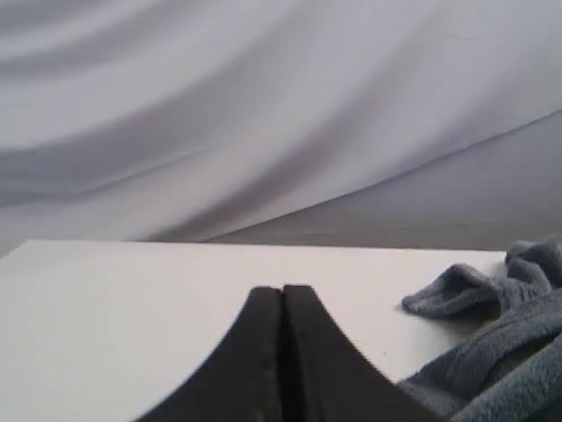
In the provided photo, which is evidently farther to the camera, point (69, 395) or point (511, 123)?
point (511, 123)

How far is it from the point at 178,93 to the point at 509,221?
0.73m

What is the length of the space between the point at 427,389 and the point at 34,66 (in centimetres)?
99.6

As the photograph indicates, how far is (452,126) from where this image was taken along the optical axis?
42.56 inches

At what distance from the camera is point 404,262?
665 mm

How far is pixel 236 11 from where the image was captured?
1020 mm

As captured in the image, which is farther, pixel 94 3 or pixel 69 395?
pixel 94 3

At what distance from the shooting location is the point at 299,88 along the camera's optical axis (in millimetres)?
1070

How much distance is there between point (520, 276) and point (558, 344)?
0.431 feet

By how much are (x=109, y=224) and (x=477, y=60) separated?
2.757 ft

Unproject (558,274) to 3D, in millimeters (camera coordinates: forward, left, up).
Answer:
(517, -255, -58)

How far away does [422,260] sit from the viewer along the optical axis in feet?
2.19

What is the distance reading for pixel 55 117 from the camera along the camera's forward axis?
114.4 cm

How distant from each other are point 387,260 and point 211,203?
590 mm

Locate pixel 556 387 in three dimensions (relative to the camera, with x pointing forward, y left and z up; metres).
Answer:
(0.382, -0.187, -0.119)

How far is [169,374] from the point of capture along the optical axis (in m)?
0.49

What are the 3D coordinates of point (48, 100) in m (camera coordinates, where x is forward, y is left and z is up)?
(1.132, 0.475, 0.226)

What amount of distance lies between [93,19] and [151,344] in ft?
2.51

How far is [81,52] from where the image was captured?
1085 millimetres

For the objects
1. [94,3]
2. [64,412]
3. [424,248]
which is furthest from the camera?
[424,248]

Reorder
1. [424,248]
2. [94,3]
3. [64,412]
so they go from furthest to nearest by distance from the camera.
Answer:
[424,248] > [94,3] > [64,412]

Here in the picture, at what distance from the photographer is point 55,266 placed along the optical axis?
71.0 cm
